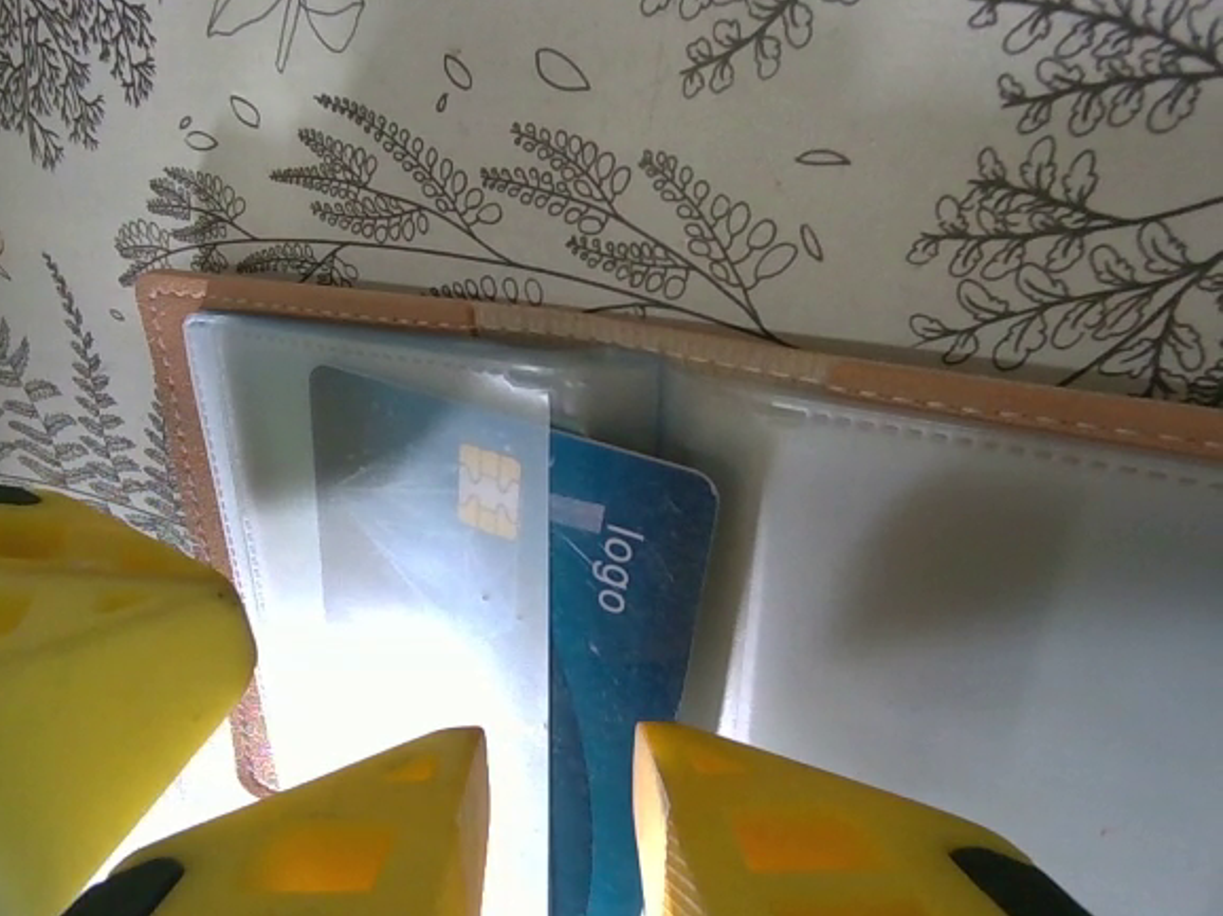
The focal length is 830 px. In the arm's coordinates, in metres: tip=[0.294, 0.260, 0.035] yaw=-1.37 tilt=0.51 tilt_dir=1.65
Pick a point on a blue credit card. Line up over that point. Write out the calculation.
Blue credit card: at (633, 515)
Where the gripper would land: (618, 690)
Error right in the picture ≈ 0.002 m
Error up in the picture ≈ 0.025 m
Picture right, in the arm's axes = (cos(yaw), sin(yaw)) = (cos(-1.37), sin(-1.37)) = (0.199, -0.980)
Picture up, in the arm's axes = (-sin(yaw), cos(yaw)) = (0.980, 0.199)
Move = error right · picture right + error up · picture up = 0.002 · (0.199, -0.980) + 0.025 · (0.980, 0.199) = (0.025, 0.003) m
Target = tip + move = (0.294, 0.260) + (0.025, 0.003) = (0.319, 0.263) m
Length of the move = √(0.025² + 0.003²) = 0.025 m
Lined up already (within 0.02 m)? 0.025 ≥ 0.02, so no
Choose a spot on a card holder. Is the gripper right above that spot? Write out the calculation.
Card holder: at (961, 610)
Where the gripper would land: (618, 690)
Error right in the picture ≈ 0.037 m
Error up in the picture ≈ 0.019 m
Picture right, in the arm's axes = (cos(yaw), sin(yaw)) = (cos(-1.37), sin(-1.37)) = (0.199, -0.980)
Picture up, in the arm's axes = (-sin(yaw), cos(yaw)) = (0.980, 0.199)
Move = error right · picture right + error up · picture up = 0.037 · (0.199, -0.980) + 0.019 · (0.980, 0.199) = (0.026, -0.032) m
Target = tip + move = (0.294, 0.260) + (0.026, -0.032) = (0.320, 0.228) m
Length of the move = √(0.026² + (-0.032)²) = 0.041 m
Lined up (within 0.02 m)? 0.041 ≥ 0.02, so no
